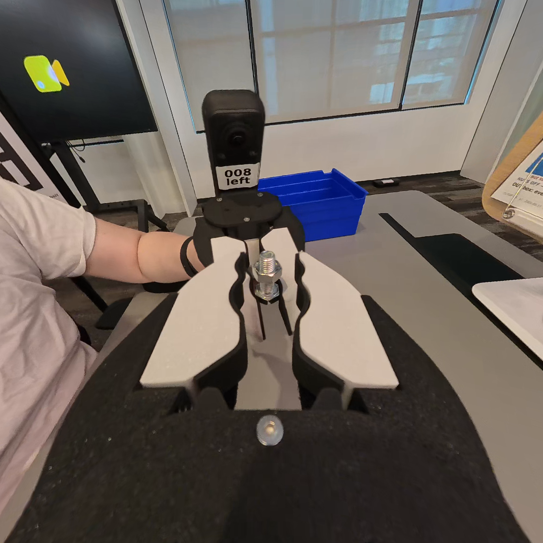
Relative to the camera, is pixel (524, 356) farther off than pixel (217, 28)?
Nope.

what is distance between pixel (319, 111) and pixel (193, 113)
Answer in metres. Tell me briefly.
Looks like 1.36 metres.

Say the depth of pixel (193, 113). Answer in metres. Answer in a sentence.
That's 2.41 metres.

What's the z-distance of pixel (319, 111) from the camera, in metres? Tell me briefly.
2.50 metres or so.

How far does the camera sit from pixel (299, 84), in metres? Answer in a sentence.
The camera is 2.34 metres from pixel (299, 84).

